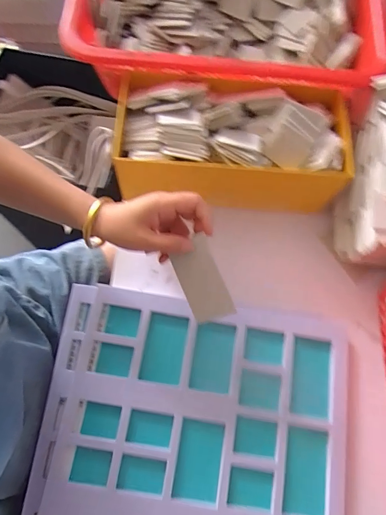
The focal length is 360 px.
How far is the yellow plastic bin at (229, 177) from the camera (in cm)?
52.1
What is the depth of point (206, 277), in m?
0.409
